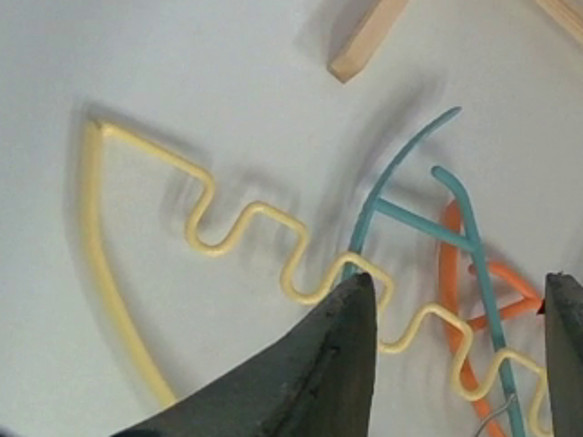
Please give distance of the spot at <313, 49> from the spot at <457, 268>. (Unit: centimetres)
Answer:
13.8
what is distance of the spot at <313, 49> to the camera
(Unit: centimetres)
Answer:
40.6
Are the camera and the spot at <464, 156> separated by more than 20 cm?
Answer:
yes
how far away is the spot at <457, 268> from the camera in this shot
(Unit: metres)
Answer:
0.410
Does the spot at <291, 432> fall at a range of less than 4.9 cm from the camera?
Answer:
no
